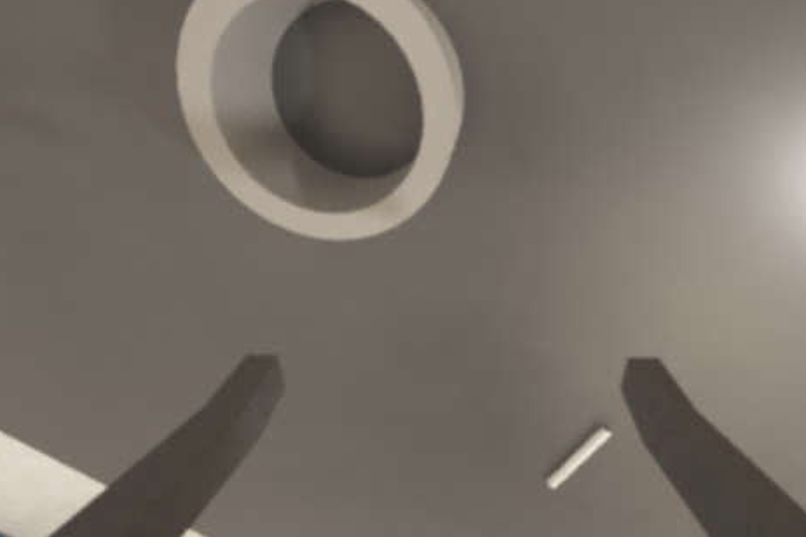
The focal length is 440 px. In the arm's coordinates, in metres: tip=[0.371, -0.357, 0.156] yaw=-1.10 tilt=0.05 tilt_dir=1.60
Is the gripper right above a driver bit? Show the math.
Driver bit: pixel (580, 455)
Going straight down, the gripper lands at: (471, 211)
Error right in the image ~ 0.074 m
Error up in the image ~ -0.170 m
Image right, in the arm's axes = (cos(yaw), sin(yaw)) = (cos(-1.10), sin(-1.10)) = (0.454, -0.891)
Image up, in the arm's axes = (-sin(yaw), cos(yaw)) = (0.891, 0.454)
Move = error right * image right + error up * image up = 0.074 * (0.454, -0.891) + (-0.170) * (0.891, 0.454) = (-0.118, -0.143) m
Target = tip + move = (0.371, -0.357) + (-0.118, -0.143) = (0.253, -0.500) m
Distance to move = sqrt((-0.118)**2 + (-0.143)**2) = 0.185 m
Lined up (within 0.02 m)? 0.185 >= 0.02, so no
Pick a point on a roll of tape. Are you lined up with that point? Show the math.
Roll of tape: pixel (246, 107)
Going straight down, the gripper lands at: (471, 211)
Error right in the image ~ -0.091 m
Error up in the image ~ 0.052 m
Image right, in the arm's axes = (cos(yaw), sin(yaw)) = (cos(-1.10), sin(-1.10)) = (0.454, -0.891)
Image up, in the arm's axes = (-sin(yaw), cos(yaw)) = (0.891, 0.454)
Move = error right * image right + error up * image up = -0.091 * (0.454, -0.891) + 0.052 * (0.891, 0.454) = (0.005, 0.105) m
Target = tip + move = (0.371, -0.357) + (0.005, 0.105) = (0.376, -0.252) m
Distance to move = sqrt(0.005**2 + 0.105**2) = 0.105 m
Lined up (within 0.02 m)? 0.105 >= 0.02, so no
